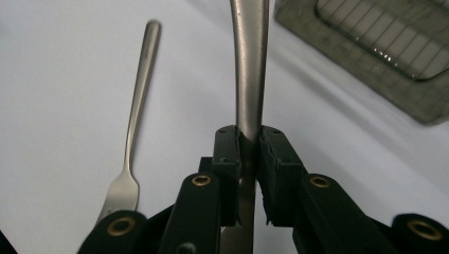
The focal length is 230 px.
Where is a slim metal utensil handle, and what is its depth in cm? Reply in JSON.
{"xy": [151, 35], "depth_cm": 19.5}
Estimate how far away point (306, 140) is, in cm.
16.6
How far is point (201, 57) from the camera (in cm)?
18.9
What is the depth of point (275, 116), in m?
0.172
